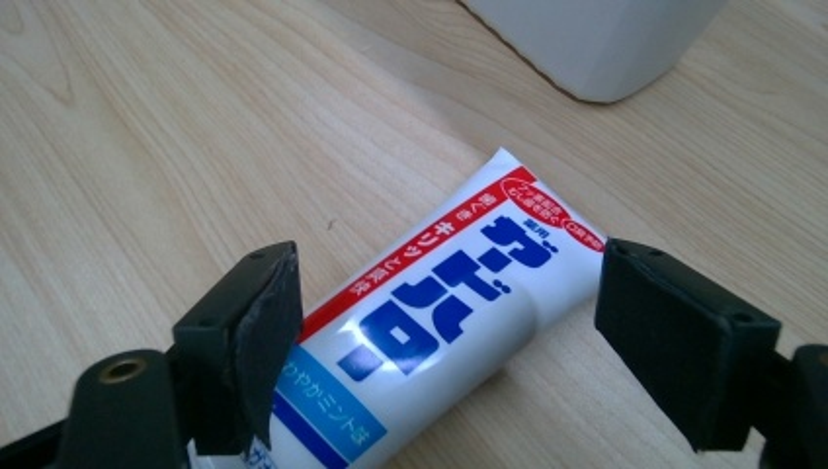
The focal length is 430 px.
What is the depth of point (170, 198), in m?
0.15
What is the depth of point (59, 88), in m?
0.17
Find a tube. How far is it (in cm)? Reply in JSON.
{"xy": [440, 315], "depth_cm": 10.9}
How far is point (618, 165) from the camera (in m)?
0.17
